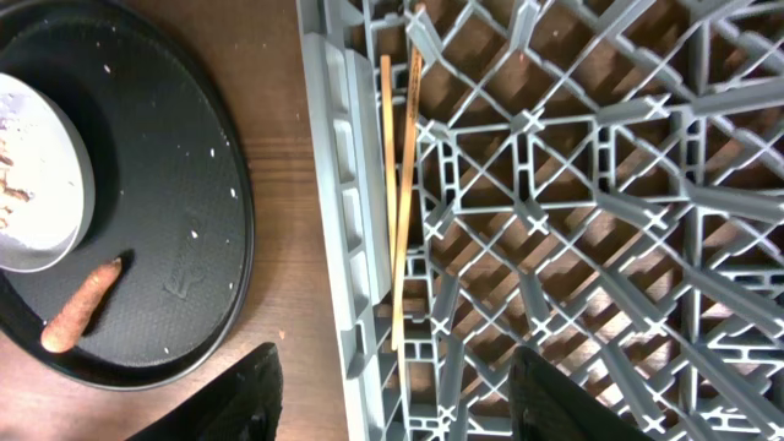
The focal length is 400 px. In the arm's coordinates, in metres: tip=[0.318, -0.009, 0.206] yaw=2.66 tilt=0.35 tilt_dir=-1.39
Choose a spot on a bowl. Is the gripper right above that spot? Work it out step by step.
Bowl: at (50, 173)
Spot straight below the gripper: (453, 224)
Gap right in the image ≈ -0.384 m
Gap up in the image ≈ 0.035 m
Image right, in the arm's axes = (cos(yaw), sin(yaw)) = (cos(2.66), sin(2.66)) = (-0.886, 0.463)
Image up, in the arm's axes = (-sin(yaw), cos(yaw)) = (-0.463, -0.886)
Move = gap right × image right + gap up × image up = -0.384 × (-0.886, 0.463) + 0.035 × (-0.463, -0.886) = (0.324, -0.209) m
New position = tip + move = (0.318, -0.009) + (0.324, -0.209) = (0.642, -0.218) m
Distance to move = √(0.324² + (-0.209)²) = 0.386 m
Lined up (within 0.02 m)? 0.386 ≥ 0.02, so no
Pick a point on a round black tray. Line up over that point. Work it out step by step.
Round black tray: at (131, 90)
Spot straight below the gripper: (453, 224)
Gap right in the image ≈ -0.281 m
Gap up in the image ≈ 0.108 m
Image right, in the arm's axes = (cos(yaw), sin(yaw)) = (cos(2.66), sin(2.66)) = (-0.886, 0.463)
Image up, in the arm's axes = (-sin(yaw), cos(yaw)) = (-0.463, -0.886)
Move = gap right × image right + gap up × image up = -0.281 × (-0.886, 0.463) + 0.108 × (-0.463, -0.886) = (0.199, -0.226) m
New position = tip + move = (0.318, -0.009) + (0.199, -0.226) = (0.517, -0.235) m
Distance to move = √(0.199² + (-0.226)²) = 0.301 m
Lined up to begin with (within 0.02 m)? 0.301 ≥ 0.02, so no
